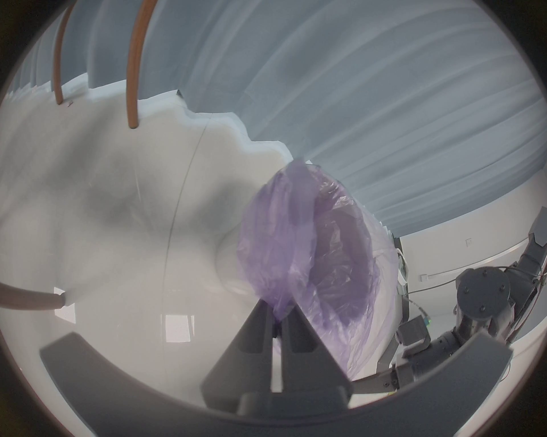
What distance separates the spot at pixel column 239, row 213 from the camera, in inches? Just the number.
15.1

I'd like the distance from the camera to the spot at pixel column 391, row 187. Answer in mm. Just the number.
691

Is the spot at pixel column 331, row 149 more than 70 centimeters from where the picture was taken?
no

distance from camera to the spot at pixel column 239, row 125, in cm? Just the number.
46.9

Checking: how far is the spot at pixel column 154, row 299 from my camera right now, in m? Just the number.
0.203

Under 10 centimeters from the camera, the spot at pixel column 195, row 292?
no

